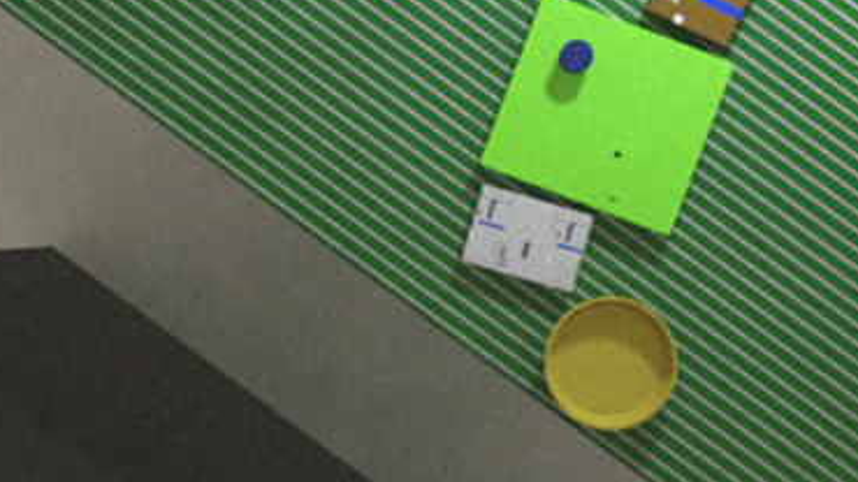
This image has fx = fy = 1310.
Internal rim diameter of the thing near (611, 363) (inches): 3.9 inches
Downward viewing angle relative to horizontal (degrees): 89 degrees
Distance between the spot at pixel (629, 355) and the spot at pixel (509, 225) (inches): 5.6 inches
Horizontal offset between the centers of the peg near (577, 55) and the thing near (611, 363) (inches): 9.5 inches
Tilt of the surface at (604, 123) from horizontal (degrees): 0 degrees
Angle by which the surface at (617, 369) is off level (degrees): 0 degrees
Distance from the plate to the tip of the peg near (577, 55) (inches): 0.6 inches
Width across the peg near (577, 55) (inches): 1.0 inches
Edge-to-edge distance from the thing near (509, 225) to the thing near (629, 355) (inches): 0.5 inches
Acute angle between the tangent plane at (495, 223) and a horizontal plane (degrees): 0 degrees
